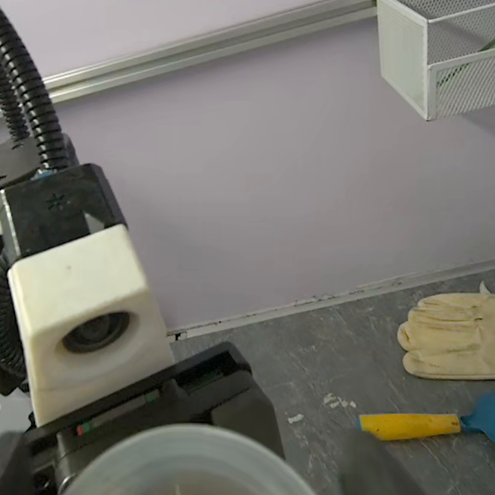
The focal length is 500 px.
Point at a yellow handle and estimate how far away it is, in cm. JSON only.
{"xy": [395, 426], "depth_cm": 53.9}
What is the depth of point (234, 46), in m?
0.630
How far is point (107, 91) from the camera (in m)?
0.669
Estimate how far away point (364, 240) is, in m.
0.745
